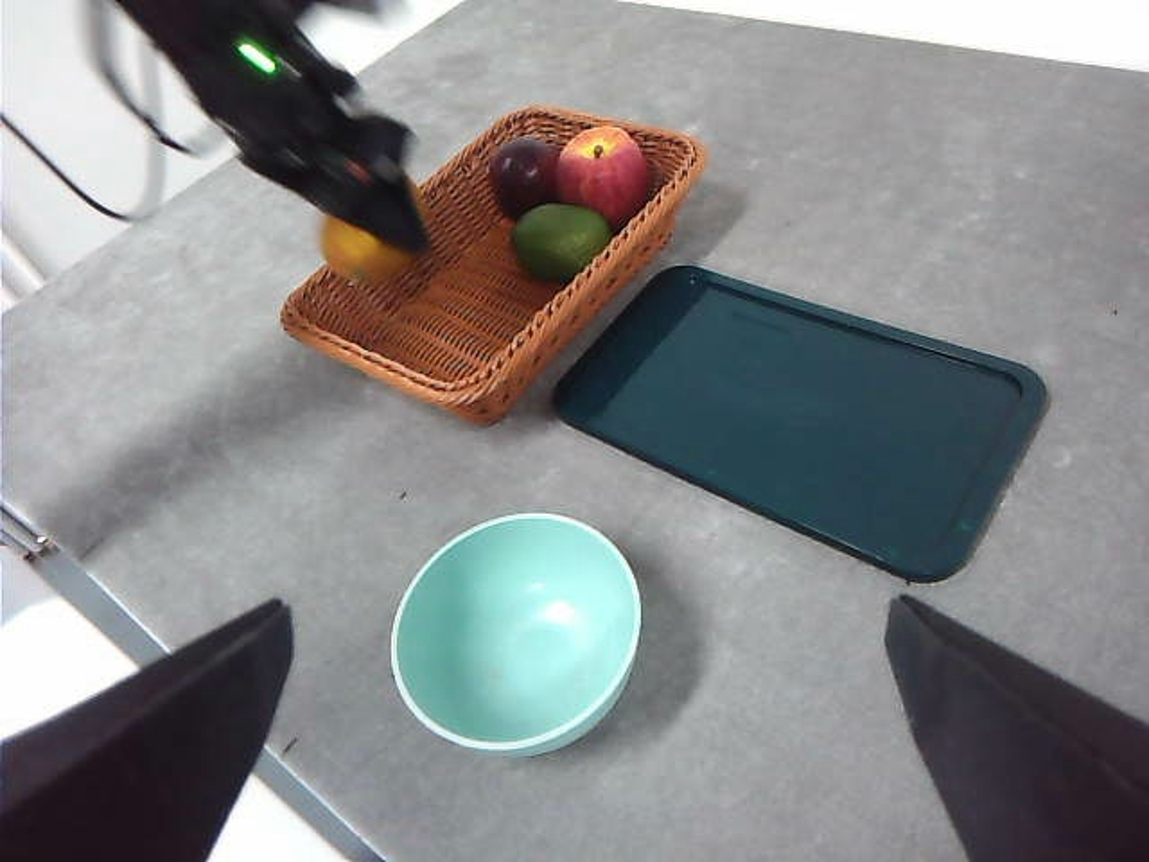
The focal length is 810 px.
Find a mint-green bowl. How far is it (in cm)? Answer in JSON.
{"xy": [517, 631], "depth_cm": 43.5}
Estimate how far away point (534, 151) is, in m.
0.610
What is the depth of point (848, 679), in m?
0.391
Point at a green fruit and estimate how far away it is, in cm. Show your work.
Position in the image: (559, 237)
Endpoints: (525, 270), (586, 209)
Size in the image = sqrt((586 - 525)^2 + (270 - 209)^2) = 86 px
Physical size ≈ 6.0 cm
Distance from the camera = focal length * physical size / size in the image = 810 * 6.0 / 86 = 56.5 cm
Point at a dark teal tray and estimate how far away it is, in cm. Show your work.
Position in the image: (806, 413)
Endpoints: (617, 317), (1004, 491)
Size in the image = sqrt((1004 - 617)^2 + (491 - 317)^2) = 424 px
Physical size ≈ 26.9 cm
Distance from the camera = focal length * physical size / size in the image = 810 * 26.9 / 424 = 51.4 cm
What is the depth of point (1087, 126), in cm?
62.4
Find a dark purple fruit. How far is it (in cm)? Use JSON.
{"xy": [525, 173], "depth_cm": 60.6}
